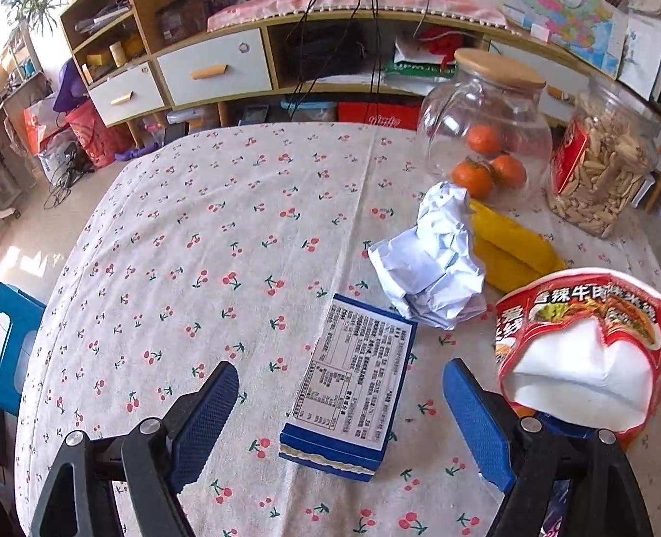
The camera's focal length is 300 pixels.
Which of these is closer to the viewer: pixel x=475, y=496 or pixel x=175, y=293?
Pixel x=475, y=496.
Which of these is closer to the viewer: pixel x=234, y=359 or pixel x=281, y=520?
Pixel x=281, y=520.
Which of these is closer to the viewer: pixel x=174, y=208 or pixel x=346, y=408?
Pixel x=346, y=408.
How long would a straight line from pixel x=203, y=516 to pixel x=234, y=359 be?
Around 116 mm.
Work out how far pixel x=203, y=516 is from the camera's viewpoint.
Around 129 mm.
